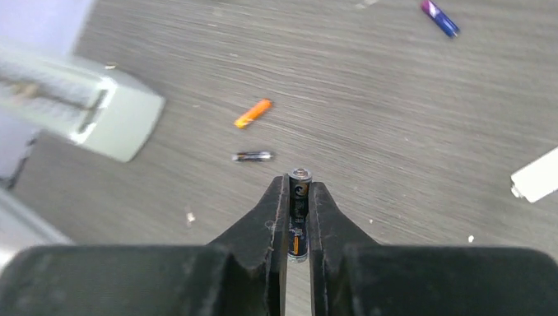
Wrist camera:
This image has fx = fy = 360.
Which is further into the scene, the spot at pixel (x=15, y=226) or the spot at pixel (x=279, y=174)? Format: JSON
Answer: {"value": "spot at pixel (x=15, y=226)"}
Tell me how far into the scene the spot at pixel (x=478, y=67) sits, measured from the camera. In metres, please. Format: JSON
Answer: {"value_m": 0.290}
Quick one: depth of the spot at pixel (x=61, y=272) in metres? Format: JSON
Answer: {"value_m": 0.035}
